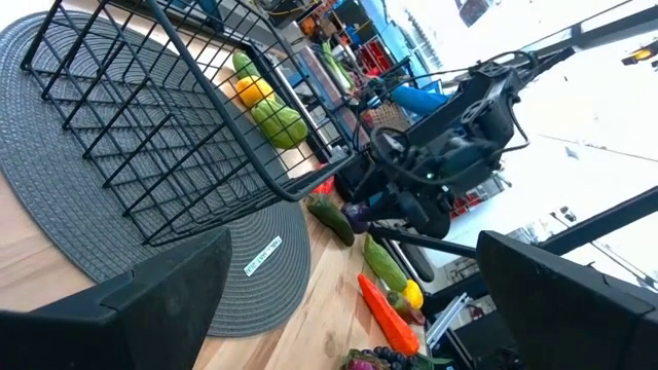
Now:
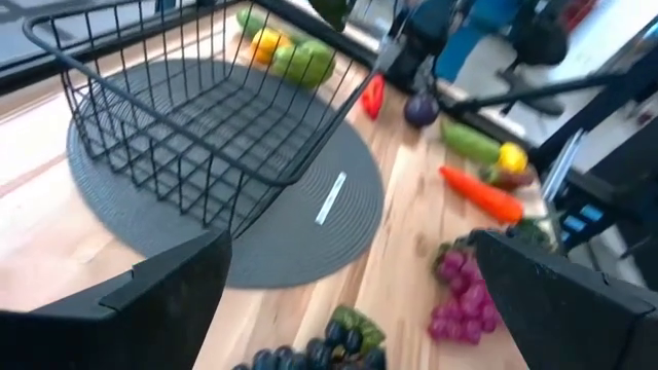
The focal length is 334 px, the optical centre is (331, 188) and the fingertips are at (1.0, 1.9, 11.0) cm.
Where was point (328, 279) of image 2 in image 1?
[237, 342]
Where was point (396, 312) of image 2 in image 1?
out of view
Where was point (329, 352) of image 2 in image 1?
out of view
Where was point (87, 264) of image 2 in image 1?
out of view
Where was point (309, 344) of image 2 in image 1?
out of view
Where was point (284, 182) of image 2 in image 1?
[288, 191]
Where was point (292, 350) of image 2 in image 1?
out of view
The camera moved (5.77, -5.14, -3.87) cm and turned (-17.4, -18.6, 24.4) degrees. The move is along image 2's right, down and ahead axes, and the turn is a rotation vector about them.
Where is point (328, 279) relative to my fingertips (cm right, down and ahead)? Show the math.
Match in image 1: (237, 342)
Lens distortion: small
Without the rotation = (237, 342) rotated by (17.4, 18.6, -24.4) degrees = (393, 232)
Shift in x = 393 - 328 = 65 px
Pixels from centre = 393 - 331 = 62 px
Depth = (focal length * move right - pixels from centre * move ahead) / shift = (334 * 5.77 - 62 * (-3.87)) / 65 = (1927.18 - (-239.94)) / 65 = 2167.12 / 65 = 33.3 cm
Right of the camera = (x - centre x) * depth / focal length = (328 - 331) * 33.3 / 334 = -0.3 cm
Down from the camera = (y - centre y) * depth / focal length = (279 - 188) * 33.3 / 334 = 9.1 cm
From the fingertips = (right, down, depth) - fingertips = (-0.3, 9.1, 33.3) - (1.0, 1.9, 11.0) = (-1.3, 7.2, 22.3) cm
Is that point where the fingertips would close? no
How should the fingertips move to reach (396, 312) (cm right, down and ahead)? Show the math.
Match in image 1: out of view, so can't triangulate
Depth: about 34.2 cm
Right of the camera: about 6.7 cm
Down from the camera: about 12.9 cm
From the fingertips = (right, down, depth) - fingertips = (6.7, 12.9, 34.2) - (1.0, 1.9, 11.0) = (5.7, 11.0, 23.2) cm
Is that point where the fingertips would close? no
